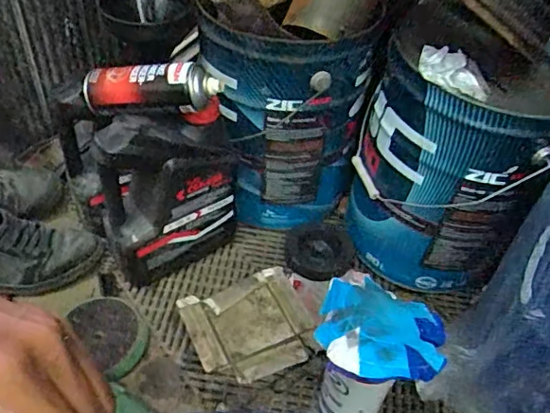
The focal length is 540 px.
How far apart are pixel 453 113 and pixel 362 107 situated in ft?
0.767

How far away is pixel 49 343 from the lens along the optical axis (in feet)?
0.833

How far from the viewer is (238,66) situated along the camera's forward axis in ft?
2.553

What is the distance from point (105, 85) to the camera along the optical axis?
28.97 inches

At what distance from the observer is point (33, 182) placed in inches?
37.84

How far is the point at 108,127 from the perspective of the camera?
2.392 ft

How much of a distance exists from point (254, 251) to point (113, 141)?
33.8 cm

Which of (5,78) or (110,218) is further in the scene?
(5,78)

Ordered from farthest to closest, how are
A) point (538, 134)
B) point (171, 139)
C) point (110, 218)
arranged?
point (110, 218), point (171, 139), point (538, 134)

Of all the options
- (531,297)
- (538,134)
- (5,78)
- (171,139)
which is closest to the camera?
(531,297)

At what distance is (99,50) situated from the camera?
3.295 feet

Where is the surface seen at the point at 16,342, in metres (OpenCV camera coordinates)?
(-0.119, 0.062, 0.246)

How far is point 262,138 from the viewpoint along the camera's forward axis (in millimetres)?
842

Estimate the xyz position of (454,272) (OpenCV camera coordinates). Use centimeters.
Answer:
(28.8, 10.5, 85.6)

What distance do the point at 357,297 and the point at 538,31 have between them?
15.57 inches

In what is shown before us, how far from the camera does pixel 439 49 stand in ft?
2.294

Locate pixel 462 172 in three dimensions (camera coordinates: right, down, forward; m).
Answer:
(0.245, -0.044, 0.700)

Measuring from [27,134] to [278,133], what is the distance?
0.498m

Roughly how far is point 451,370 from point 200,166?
0.449 metres

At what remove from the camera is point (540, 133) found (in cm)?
64.1

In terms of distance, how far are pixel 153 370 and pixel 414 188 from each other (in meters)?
0.463

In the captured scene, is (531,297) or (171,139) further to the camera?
(171,139)

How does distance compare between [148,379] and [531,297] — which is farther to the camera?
[148,379]
